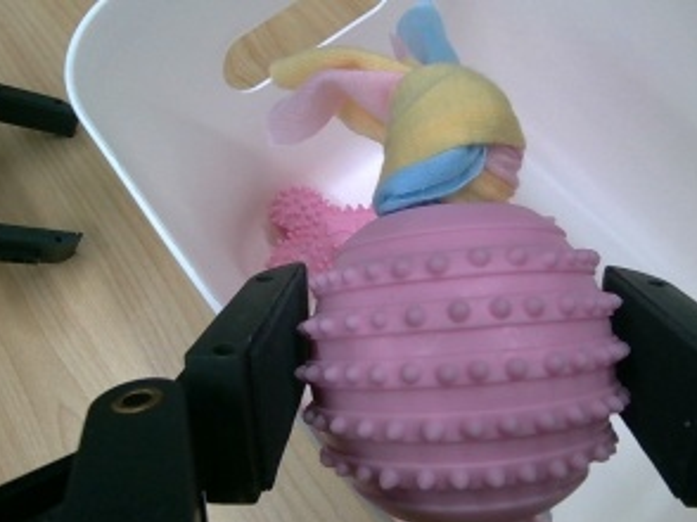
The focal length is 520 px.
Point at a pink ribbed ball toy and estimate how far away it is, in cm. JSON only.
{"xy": [458, 371], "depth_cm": 7.1}
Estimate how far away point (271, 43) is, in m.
0.326
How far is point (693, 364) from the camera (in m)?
0.074
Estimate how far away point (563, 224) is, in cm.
27.3
